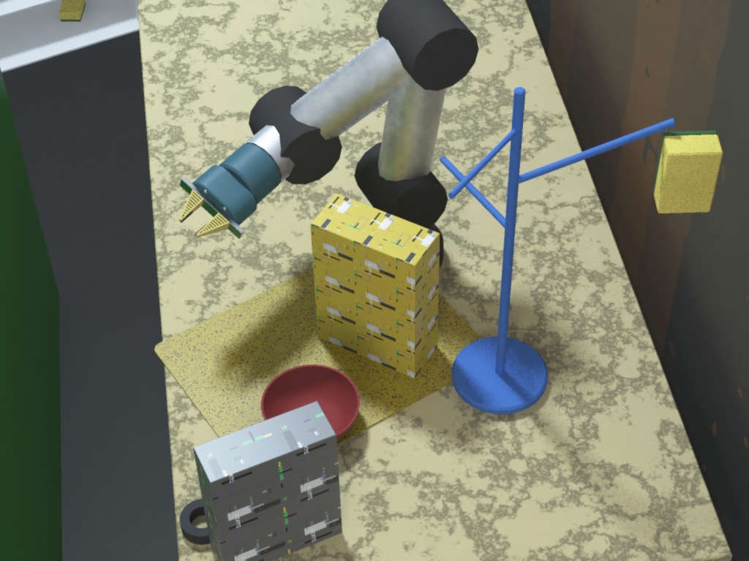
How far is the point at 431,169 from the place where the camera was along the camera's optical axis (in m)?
2.31

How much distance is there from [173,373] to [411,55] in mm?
551

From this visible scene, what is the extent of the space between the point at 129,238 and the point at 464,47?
1752 mm

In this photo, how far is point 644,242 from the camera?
224.1cm

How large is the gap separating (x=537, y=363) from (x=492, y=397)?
0.09 metres

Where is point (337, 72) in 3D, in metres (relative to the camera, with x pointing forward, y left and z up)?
(1.956, 0.049, 0.275)

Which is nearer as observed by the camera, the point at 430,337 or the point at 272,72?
the point at 430,337

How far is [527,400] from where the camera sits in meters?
1.97

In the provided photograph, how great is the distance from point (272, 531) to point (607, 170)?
93.4 cm

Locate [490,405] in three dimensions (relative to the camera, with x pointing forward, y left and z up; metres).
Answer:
(1.969, -0.154, -0.166)

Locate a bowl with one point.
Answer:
[311, 389]

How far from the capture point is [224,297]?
2.13 m

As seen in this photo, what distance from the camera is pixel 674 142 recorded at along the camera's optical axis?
1.69m

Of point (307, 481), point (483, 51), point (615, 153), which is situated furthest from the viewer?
point (483, 51)

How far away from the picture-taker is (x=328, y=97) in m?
1.95

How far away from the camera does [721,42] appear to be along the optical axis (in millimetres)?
1797

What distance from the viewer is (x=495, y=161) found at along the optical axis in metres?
2.32

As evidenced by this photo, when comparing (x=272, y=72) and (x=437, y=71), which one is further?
(x=272, y=72)
